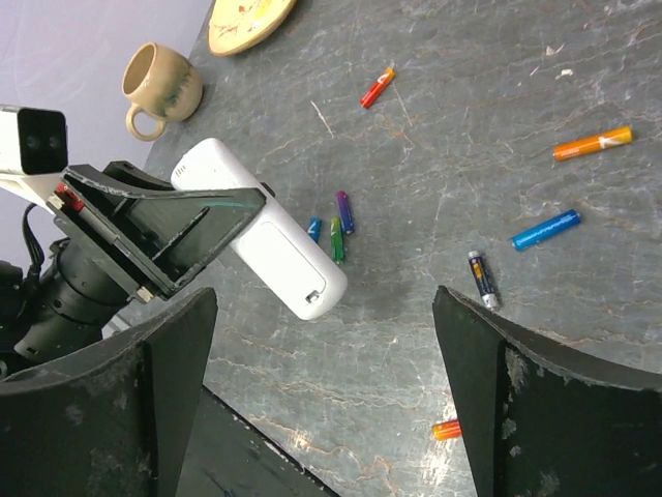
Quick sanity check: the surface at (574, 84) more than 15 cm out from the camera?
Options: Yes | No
Yes

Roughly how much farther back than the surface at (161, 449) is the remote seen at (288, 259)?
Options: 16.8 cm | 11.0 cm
16.8 cm

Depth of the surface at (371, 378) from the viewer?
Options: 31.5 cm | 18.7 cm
31.5 cm

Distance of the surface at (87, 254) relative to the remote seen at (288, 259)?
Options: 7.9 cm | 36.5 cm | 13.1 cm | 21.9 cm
13.1 cm

